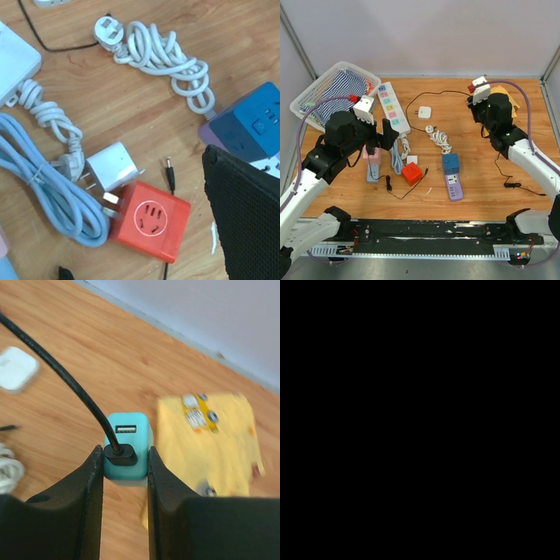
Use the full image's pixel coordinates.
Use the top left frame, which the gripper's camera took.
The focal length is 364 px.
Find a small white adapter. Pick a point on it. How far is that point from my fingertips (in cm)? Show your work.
Where the fingertips would meet: at (92, 146), depth ~ 14.9 cm
Small white adapter: at (114, 166), depth ~ 38.0 cm
Forward = object depth - fingertip depth = 38.0 - 14.9 = 23.1 cm
Right of the fingertips ~ 2.2 cm
Down from the fingertips ~ 5.0 cm
Total distance = sqrt(forward**2 + right**2 + down**2) = sqrt(23.1**2 + 2.2**2 + 5.0**2) = 23.7 cm
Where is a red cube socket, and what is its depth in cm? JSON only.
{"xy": [152, 219], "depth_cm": 33.6}
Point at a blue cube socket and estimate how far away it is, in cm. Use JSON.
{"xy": [259, 121], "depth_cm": 35.5}
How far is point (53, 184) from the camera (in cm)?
35.4
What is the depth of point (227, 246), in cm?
11.8
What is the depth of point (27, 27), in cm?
44.6
